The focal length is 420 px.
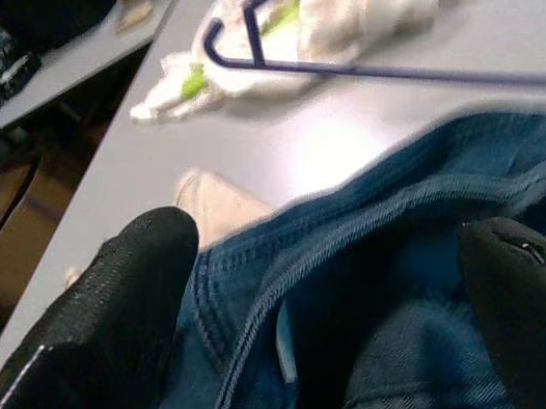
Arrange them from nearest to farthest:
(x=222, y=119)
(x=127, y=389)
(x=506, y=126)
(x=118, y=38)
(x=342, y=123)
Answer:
(x=127, y=389) < (x=506, y=126) < (x=342, y=123) < (x=222, y=119) < (x=118, y=38)

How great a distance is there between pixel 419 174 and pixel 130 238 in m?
0.155

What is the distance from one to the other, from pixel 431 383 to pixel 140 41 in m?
0.912

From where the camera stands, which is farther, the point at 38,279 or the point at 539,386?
the point at 38,279

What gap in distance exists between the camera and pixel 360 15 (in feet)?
1.334

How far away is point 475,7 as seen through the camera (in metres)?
0.381

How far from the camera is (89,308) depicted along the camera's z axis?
6.3 centimetres

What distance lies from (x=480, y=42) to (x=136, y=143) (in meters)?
0.451

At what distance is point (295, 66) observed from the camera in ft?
1.426

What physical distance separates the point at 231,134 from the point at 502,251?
1.385 ft

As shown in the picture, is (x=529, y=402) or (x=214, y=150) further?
(x=214, y=150)

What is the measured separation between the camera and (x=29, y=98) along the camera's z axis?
3.669 feet

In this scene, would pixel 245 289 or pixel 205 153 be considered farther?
pixel 205 153

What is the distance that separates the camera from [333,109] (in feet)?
1.340

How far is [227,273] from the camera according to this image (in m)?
0.200

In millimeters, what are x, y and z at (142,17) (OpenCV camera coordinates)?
(-293, -422, 955)

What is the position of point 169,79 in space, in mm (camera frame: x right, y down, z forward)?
(-153, -185, 630)

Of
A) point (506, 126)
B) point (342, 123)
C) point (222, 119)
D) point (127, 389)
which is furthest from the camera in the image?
point (222, 119)

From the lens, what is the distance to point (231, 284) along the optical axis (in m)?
0.199

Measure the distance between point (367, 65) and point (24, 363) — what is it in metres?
0.418

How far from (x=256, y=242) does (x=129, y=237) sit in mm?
119

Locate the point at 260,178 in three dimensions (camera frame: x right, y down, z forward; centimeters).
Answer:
(-1.2, -2.5, 40.7)

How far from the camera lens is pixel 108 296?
0.217 ft
